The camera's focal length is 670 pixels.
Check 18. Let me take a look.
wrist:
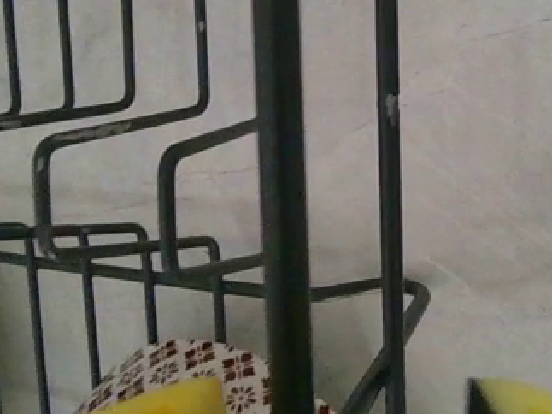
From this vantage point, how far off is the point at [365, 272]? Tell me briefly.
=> That's 198 millimetres.
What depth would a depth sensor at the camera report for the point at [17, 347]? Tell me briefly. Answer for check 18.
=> About 282 millimetres.
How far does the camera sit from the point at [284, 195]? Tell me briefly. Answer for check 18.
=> It's about 70 millimetres away.
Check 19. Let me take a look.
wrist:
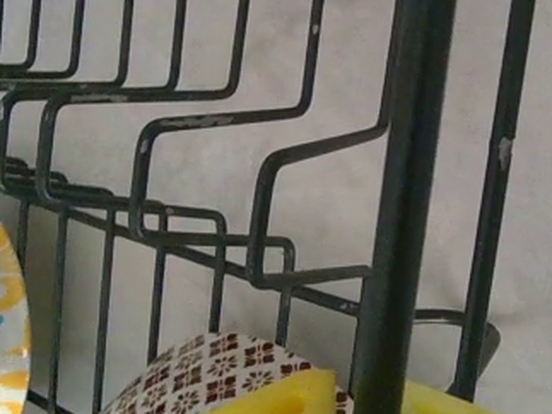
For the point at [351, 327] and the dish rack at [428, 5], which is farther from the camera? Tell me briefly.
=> The point at [351, 327], it's more distant.
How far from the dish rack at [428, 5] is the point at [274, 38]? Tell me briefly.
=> roughly 163 millimetres
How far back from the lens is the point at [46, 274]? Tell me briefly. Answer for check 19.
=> It's 310 millimetres away.
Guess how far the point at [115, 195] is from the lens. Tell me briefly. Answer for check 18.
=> Around 245 millimetres.
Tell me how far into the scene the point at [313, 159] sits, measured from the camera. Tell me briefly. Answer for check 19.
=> Maybe 216 millimetres.
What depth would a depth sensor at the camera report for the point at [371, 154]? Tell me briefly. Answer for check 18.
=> That's 190 millimetres.
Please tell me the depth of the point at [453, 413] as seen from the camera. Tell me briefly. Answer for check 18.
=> The depth is 192 millimetres.
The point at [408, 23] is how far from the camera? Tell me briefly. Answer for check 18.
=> Roughly 177 millimetres.
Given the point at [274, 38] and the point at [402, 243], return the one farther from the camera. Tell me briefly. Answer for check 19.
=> The point at [274, 38], I'd say.
